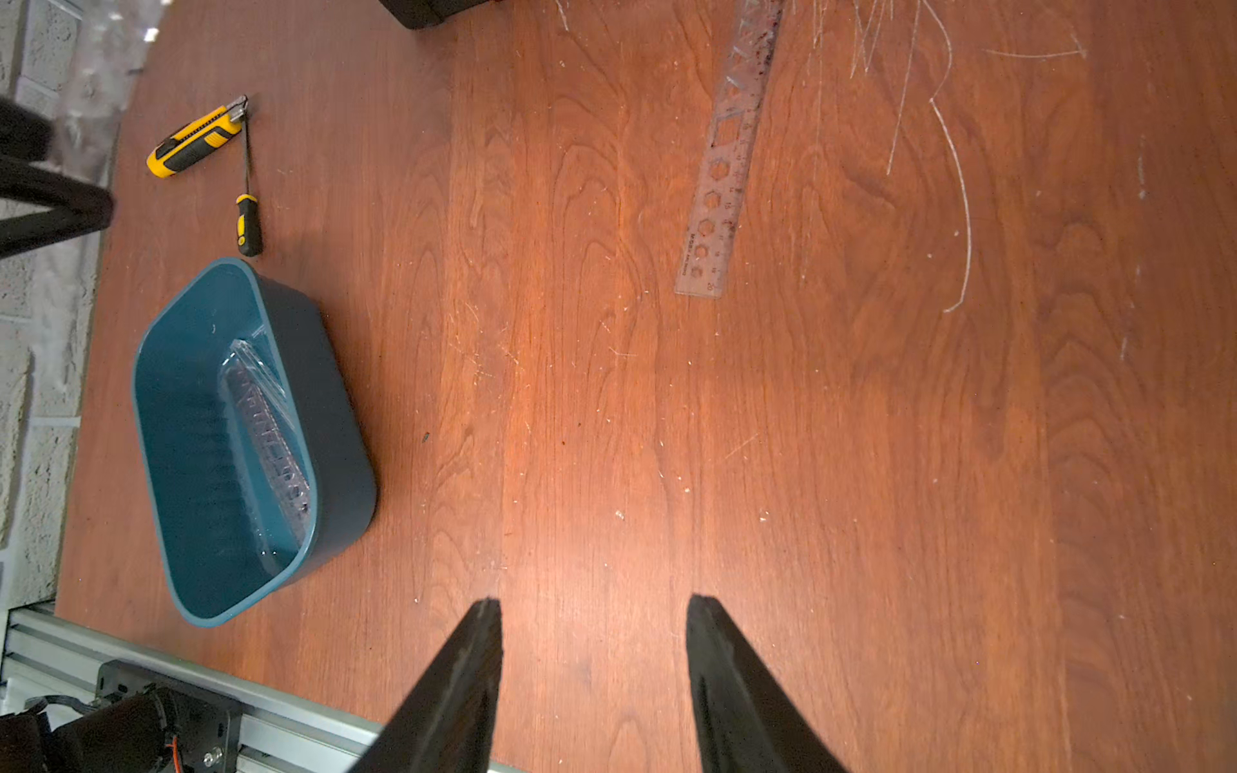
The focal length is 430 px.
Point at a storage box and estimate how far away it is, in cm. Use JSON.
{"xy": [334, 468], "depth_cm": 30.6}
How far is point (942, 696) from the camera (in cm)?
22.2
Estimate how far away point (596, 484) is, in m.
0.287
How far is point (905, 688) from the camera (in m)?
0.226
